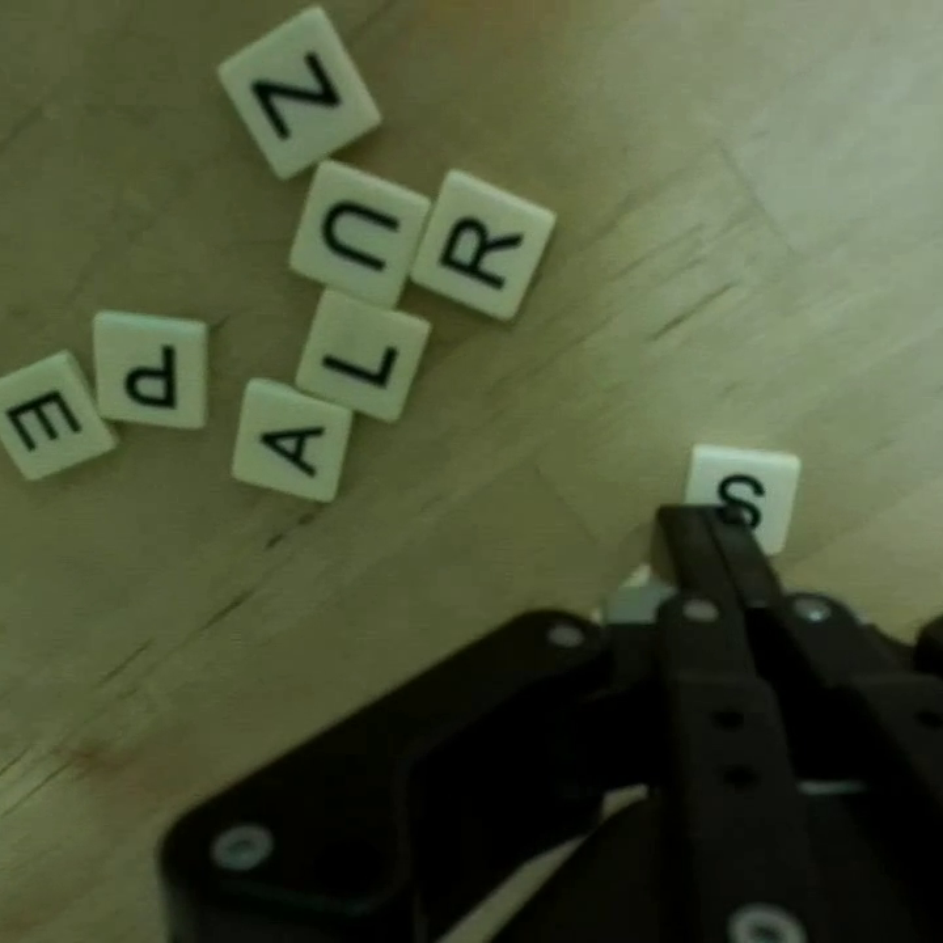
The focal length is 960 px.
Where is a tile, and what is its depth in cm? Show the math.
Position in the image: (288, 76)
Endpoints: (246, 124), (352, 62)
Span in the image = sqrt((352 - 246)^2 + (124 - 62)^2) = 123 px
Real span: about 1.9 cm
Distance = focal length * real span / span in the image = 960 * 1.9 / 123 = 14.8 cm
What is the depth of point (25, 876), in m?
0.216
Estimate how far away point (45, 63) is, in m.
0.150
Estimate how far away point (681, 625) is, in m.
0.124
